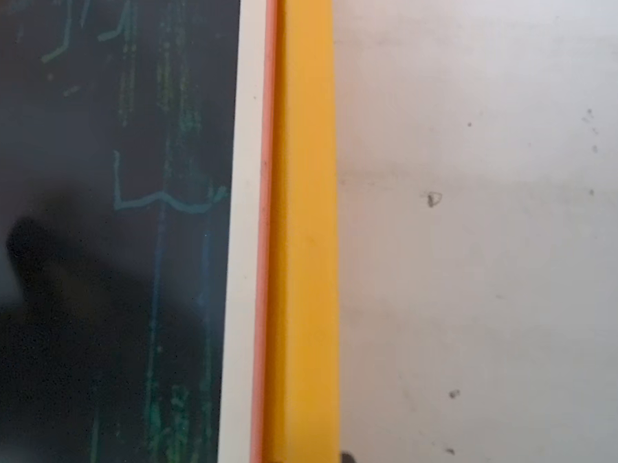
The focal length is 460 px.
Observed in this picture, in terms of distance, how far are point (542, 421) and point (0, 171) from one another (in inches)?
6.73

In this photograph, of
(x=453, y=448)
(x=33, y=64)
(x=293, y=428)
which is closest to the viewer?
(x=293, y=428)

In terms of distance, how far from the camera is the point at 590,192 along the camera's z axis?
0.13 meters

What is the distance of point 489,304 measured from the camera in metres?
0.13

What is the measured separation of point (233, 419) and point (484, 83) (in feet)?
0.38

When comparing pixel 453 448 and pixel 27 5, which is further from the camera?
pixel 27 5

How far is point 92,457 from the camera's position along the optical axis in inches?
4.84

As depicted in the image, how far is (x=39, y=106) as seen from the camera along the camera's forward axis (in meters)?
0.14

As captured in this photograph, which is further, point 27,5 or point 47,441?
point 27,5

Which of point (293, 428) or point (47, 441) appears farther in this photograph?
point (47, 441)

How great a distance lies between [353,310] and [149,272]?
5.9 centimetres

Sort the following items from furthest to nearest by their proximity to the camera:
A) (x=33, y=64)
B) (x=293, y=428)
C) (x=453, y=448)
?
(x=33, y=64), (x=453, y=448), (x=293, y=428)

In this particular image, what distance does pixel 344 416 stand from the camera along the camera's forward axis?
0.424 ft

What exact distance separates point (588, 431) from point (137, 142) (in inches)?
5.63

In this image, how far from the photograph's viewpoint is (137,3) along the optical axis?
0.15 metres

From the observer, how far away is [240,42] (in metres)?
0.14

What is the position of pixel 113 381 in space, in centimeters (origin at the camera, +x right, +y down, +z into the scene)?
(-5.5, 3.9, 12.6)

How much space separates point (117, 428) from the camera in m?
0.12

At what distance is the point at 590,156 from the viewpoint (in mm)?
132

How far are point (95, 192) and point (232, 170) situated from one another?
4.2cm

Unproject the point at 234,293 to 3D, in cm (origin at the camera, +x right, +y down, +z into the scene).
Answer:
(-2.1, 1.6, 12.6)

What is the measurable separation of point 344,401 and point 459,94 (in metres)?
0.09

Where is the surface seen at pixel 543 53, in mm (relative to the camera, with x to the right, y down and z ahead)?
(70, -49, 140)
